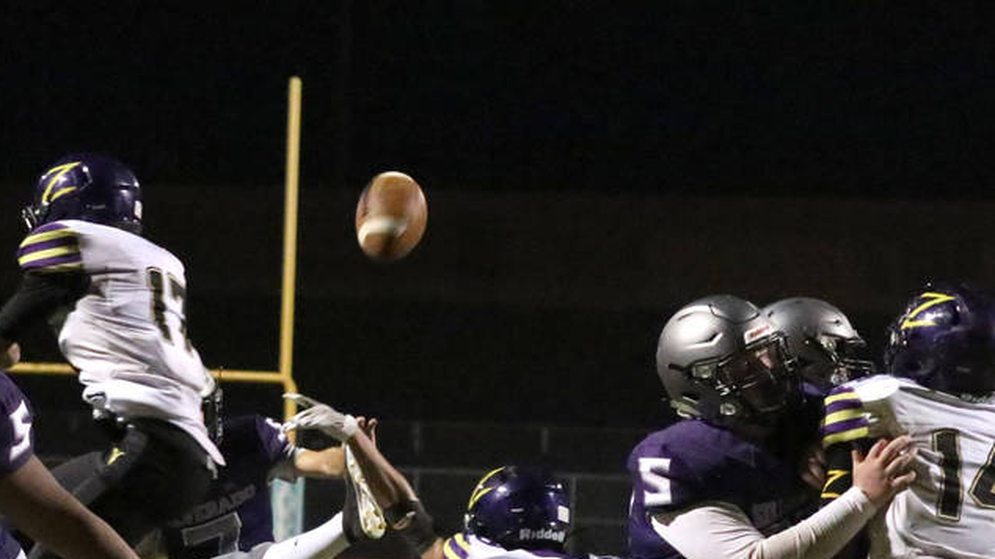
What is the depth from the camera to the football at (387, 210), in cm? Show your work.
Opposite edges: (391, 171), (391, 261)
Real size across the view ≈ 31.8 cm
Apparent size = 261 - 171 = 90 px
Focal length ≈ 4650 px
Distance = focal length × real size / apparent size = 4650 × 31.8 / 90 = 1643.0 cm
